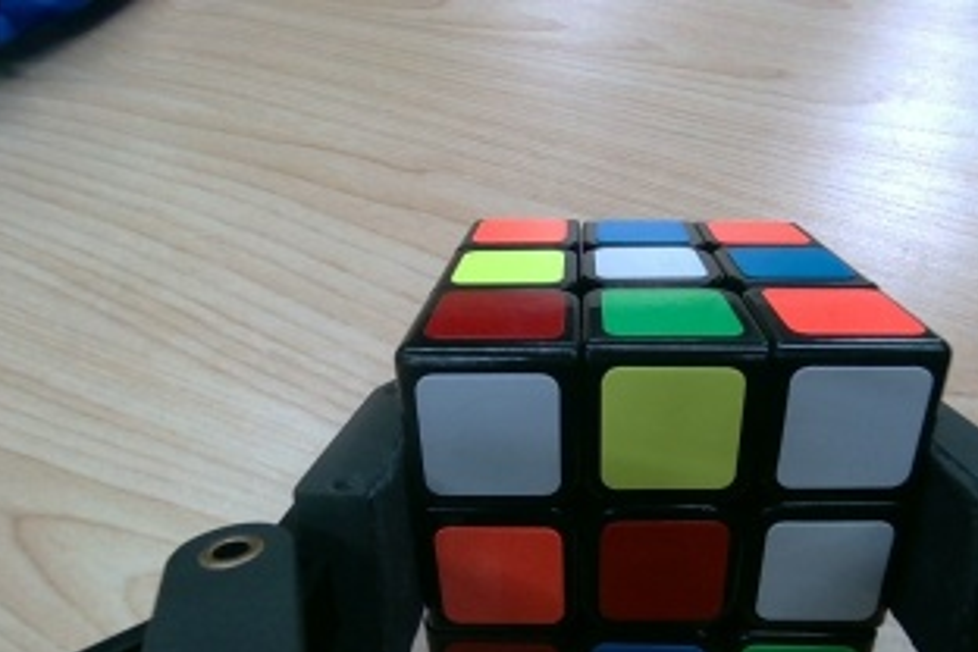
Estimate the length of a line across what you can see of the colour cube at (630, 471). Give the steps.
Real size ≈ 5.4 cm
Endpoints: (408, 465), (913, 480)
Size in the image = √((913 − 408)² + (480 − 465)²) = 505 px
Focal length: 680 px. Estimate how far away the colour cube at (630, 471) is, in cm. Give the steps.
Distance = focal length × real size ÷ size in the image = 680 × 5.4 ÷ 505 = 7.3 cm
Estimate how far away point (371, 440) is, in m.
0.077
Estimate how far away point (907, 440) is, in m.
0.071
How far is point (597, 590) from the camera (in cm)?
7.7
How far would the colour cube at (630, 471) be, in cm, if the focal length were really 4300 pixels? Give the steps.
Distance = focal length × real size ÷ size in the image = 4300 × 5.4 ÷ 505 = 46.0 cm
